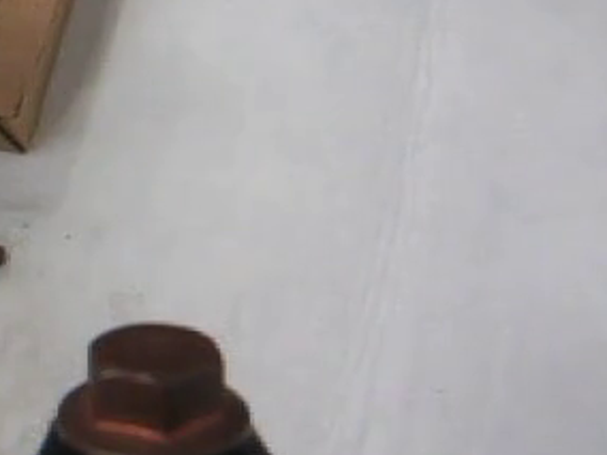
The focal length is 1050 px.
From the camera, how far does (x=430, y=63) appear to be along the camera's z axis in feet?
1.385

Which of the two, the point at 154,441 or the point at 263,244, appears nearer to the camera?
the point at 154,441

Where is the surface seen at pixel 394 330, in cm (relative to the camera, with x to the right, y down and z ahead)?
(3.3, 3.8, 39.6)

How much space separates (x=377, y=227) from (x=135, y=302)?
0.318ft

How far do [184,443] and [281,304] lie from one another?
0.298 m

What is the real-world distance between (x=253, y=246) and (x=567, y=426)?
128mm

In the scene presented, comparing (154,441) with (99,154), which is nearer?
(154,441)

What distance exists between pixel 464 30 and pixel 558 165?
0.064 meters

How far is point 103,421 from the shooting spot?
103mm

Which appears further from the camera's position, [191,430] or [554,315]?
[554,315]

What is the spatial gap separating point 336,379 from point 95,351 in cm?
29.2

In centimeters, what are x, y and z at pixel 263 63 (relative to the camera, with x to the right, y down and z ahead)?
(-1.6, -6.7, 42.2)

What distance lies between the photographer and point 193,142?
415 millimetres

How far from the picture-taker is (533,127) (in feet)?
1.364

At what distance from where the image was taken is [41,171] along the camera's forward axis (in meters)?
0.412

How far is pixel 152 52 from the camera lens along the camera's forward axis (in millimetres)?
424

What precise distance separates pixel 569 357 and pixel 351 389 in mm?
78

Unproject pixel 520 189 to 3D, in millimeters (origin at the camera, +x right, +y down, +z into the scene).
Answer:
(81, -15, 410)

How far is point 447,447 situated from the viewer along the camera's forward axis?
1.268 ft

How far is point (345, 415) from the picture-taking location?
389mm

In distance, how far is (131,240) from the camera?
0.405 meters
